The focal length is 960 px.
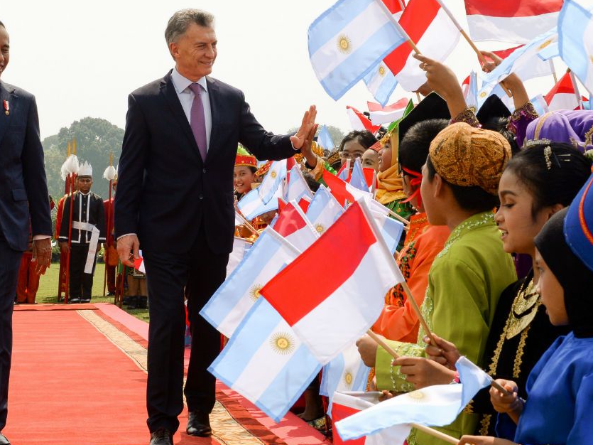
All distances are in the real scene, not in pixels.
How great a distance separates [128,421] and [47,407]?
586 mm

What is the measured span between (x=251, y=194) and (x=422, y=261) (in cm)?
424

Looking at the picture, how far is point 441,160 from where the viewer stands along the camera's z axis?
109 inches

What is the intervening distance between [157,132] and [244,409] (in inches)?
70.3

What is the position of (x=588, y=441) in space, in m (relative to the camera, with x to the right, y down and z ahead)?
(0.61, 0.46, 2.02)

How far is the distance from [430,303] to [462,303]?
6.2 inches

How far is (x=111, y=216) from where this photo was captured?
1552 centimetres

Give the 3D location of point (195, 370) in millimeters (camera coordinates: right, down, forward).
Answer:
(-503, 738, 4808)

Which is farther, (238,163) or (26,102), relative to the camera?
(238,163)

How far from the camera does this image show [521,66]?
16.9 ft

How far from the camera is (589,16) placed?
265 centimetres

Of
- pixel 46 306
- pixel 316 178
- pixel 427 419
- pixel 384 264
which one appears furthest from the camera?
pixel 46 306

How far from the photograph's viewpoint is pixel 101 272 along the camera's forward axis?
24838 millimetres

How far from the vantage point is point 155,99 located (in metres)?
4.62

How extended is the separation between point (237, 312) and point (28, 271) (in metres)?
10.8

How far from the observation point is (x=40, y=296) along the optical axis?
16.4 m

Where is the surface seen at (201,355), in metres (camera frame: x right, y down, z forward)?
(-0.48, 0.67, 4.84)

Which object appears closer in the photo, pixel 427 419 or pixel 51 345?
pixel 427 419

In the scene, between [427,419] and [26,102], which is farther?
[26,102]

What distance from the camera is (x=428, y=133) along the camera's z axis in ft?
11.0

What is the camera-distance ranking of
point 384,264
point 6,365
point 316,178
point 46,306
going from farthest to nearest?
point 46,306 → point 316,178 → point 6,365 → point 384,264

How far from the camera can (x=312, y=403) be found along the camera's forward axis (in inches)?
216

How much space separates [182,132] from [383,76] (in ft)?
4.99
